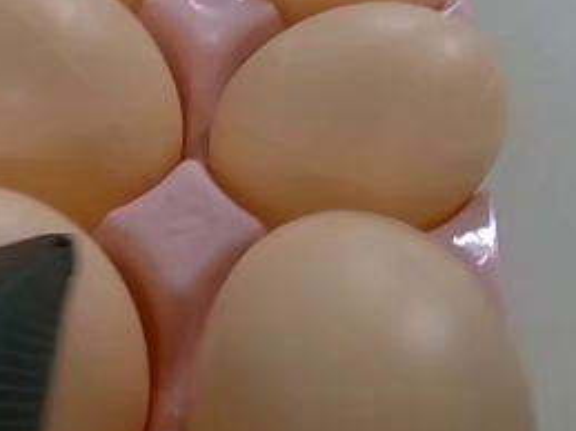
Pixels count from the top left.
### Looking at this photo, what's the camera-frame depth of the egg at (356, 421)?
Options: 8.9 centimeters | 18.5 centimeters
8.9 centimeters

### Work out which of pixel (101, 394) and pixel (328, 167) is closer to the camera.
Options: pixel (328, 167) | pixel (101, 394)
pixel (101, 394)

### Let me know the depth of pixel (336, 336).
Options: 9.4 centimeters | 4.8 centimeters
9.4 centimeters

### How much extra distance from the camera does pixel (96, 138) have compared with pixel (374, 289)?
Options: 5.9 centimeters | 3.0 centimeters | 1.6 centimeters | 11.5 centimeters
3.0 centimeters

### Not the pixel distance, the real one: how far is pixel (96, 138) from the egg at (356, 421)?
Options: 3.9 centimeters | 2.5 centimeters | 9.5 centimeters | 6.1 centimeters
6.1 centimeters

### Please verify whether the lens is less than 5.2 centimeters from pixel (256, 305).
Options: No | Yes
No

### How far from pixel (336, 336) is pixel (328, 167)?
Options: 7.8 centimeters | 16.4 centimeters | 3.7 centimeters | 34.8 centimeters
3.7 centimeters

